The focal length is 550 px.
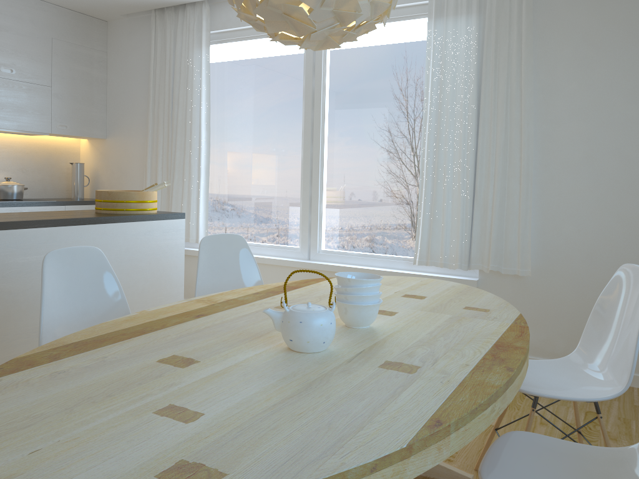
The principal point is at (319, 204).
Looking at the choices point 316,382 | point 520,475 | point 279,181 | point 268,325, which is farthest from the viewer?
point 279,181

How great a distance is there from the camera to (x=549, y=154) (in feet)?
11.5

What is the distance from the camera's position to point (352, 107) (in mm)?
4271

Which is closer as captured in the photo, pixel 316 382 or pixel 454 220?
pixel 316 382

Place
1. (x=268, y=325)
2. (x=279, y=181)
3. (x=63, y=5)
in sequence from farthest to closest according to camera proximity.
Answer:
(x=63, y=5), (x=279, y=181), (x=268, y=325)

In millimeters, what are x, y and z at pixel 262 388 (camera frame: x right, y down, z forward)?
(-123, 394, 1185)

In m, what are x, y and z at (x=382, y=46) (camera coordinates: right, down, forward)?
(0.47, -1.19, 4.14)

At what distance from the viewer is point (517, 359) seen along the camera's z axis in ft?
4.69

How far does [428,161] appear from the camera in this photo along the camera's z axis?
150 inches

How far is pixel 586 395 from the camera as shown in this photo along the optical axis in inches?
74.6

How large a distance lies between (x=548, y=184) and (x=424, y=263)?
37.6 inches

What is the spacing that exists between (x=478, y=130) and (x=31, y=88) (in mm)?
3749

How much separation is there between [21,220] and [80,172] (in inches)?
114

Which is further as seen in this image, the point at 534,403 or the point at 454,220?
the point at 454,220

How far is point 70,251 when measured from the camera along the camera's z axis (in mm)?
2105

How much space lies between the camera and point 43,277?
1976mm

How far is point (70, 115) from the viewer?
16.8 feet

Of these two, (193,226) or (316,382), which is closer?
(316,382)

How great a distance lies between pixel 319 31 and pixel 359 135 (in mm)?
2673

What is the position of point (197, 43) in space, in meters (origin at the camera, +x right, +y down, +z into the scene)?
(-1.06, -1.40, 4.82)

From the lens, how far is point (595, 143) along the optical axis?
338 centimetres

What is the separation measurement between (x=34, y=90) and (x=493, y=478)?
190 inches

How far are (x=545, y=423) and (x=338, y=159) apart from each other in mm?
2356
